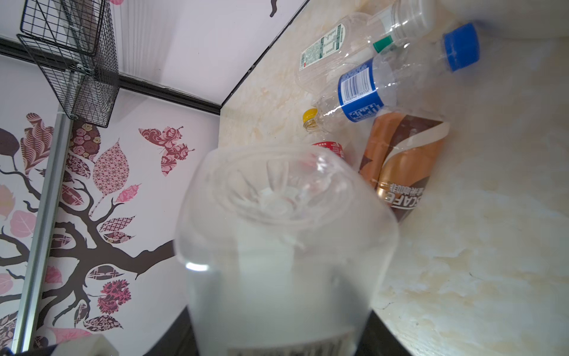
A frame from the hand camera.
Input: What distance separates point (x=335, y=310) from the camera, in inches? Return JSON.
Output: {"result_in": 2.4}
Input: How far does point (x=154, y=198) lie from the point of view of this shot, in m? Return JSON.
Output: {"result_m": 0.694}
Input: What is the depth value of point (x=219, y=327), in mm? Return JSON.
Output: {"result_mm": 61}
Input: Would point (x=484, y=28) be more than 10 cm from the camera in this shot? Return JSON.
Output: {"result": true}
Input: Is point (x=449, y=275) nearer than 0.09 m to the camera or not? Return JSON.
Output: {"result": false}
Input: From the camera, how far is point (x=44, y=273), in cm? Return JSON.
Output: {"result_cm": 51.2}
